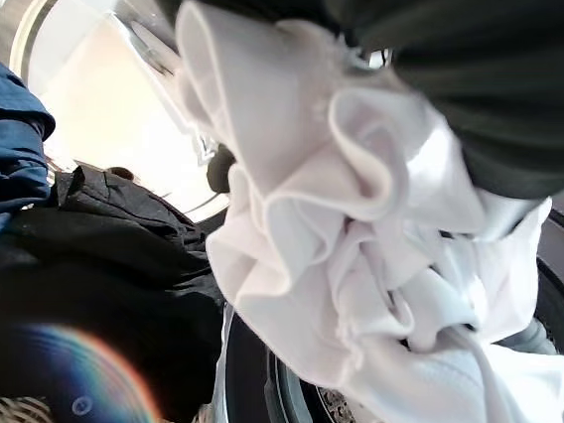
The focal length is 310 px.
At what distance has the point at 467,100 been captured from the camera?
6.0 centimetres

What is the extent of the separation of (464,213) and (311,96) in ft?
0.168

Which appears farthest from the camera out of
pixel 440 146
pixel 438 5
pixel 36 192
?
pixel 36 192

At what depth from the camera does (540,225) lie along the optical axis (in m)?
0.102

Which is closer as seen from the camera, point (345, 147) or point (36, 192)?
point (345, 147)

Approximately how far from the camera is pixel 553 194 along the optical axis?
75mm

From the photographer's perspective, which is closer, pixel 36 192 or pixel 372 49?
pixel 372 49

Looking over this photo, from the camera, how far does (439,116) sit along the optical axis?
7.0 centimetres

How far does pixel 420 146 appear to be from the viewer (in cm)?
7.4

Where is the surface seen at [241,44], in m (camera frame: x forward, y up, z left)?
(0.077, 0.039, 0.009)

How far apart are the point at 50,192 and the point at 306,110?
285 millimetres

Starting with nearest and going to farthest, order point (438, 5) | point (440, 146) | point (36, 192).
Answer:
point (438, 5) < point (440, 146) < point (36, 192)

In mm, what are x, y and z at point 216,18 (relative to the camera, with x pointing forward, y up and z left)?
(75, 44, 15)

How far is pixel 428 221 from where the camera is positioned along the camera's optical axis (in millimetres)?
82

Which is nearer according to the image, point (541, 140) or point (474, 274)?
point (541, 140)

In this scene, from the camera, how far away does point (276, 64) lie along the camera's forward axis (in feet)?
0.259

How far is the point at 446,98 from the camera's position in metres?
0.062

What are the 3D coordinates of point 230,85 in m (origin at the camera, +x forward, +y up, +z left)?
(0.077, 0.030, 0.012)

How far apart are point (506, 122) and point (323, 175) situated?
0.039 metres

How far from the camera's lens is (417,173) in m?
0.077

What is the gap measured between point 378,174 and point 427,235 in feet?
0.091

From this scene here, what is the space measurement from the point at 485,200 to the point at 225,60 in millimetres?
75

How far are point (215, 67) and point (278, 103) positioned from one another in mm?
17
